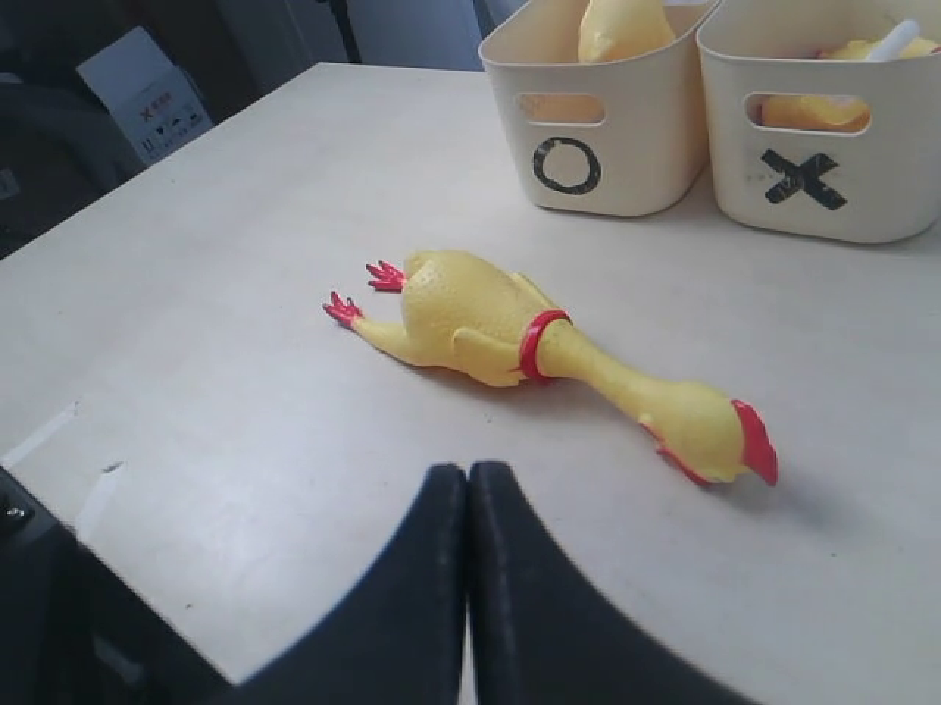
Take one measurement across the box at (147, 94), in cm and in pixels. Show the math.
True span ≈ 20.1 cm
Endpoints: (113, 119), (181, 70)
Span in the image = √((181 - 113)² + (119 - 70)²) = 84 px
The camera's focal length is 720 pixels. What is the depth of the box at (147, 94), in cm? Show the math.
Distance from the camera = focal length · true span / span in the image = 720 · 20.1 / 84 = 172.3 cm
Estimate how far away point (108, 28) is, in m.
1.642
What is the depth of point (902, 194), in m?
0.479
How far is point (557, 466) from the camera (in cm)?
44.2
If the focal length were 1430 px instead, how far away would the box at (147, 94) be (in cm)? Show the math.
Distance from the camera = focal length · true span / span in the image = 1430 · 20.1 / 84 = 342.2 cm
